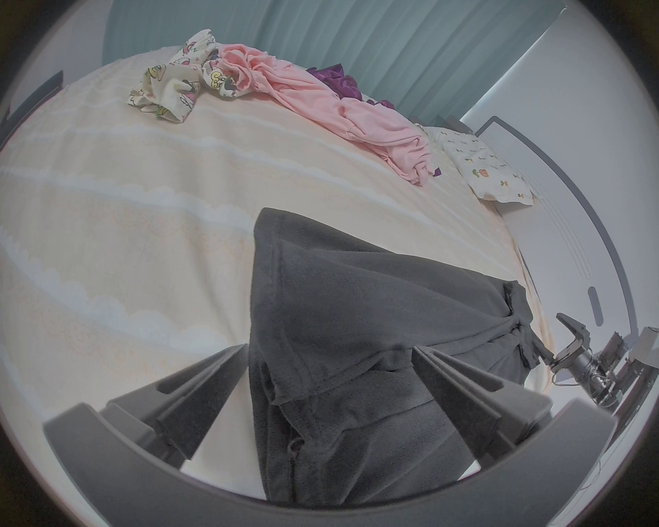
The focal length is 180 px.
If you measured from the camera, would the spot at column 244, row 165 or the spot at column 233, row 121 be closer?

The spot at column 244, row 165

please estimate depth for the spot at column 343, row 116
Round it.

22 centimeters

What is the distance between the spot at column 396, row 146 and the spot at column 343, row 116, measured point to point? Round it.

10 centimeters

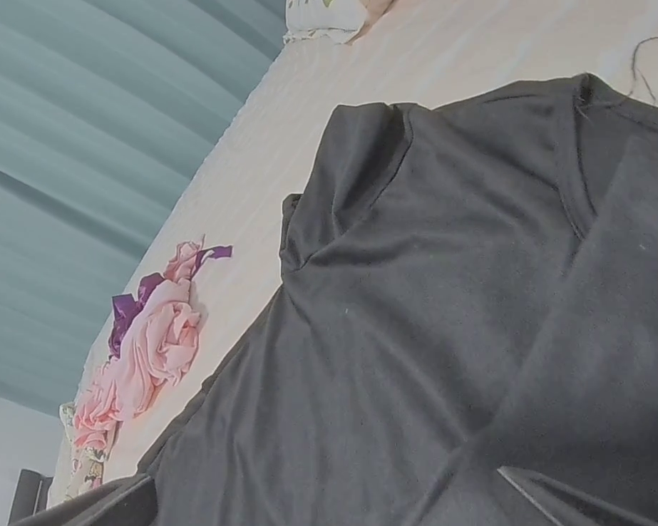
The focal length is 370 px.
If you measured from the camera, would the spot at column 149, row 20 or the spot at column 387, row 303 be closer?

The spot at column 387, row 303

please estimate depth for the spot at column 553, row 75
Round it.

19 centimeters

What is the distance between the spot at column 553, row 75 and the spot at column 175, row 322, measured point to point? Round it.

45 centimeters

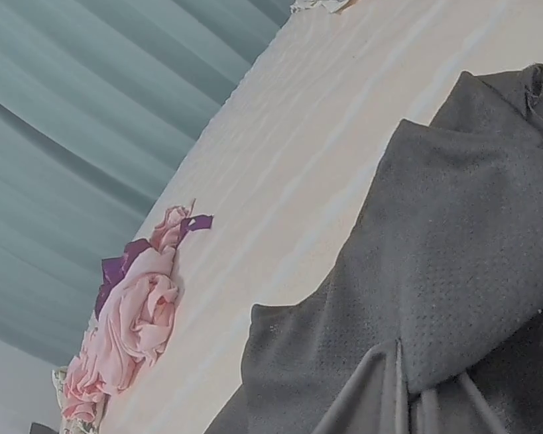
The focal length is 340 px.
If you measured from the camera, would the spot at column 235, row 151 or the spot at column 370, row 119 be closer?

The spot at column 370, row 119

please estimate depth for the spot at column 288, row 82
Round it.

51 centimeters

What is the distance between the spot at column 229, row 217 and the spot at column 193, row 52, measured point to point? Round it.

125 centimeters

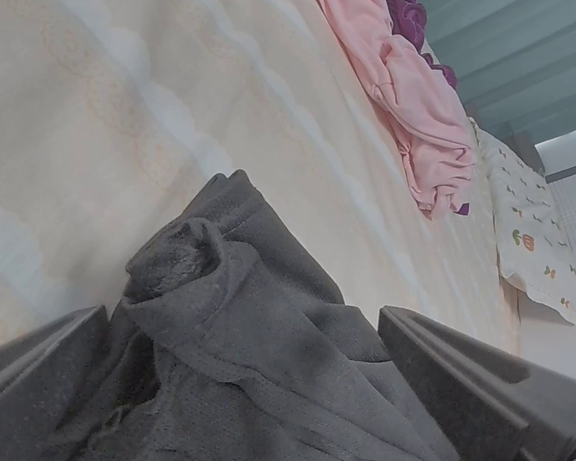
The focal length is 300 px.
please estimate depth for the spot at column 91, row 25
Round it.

8 centimeters

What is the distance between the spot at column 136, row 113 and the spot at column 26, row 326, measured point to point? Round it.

8 centimeters

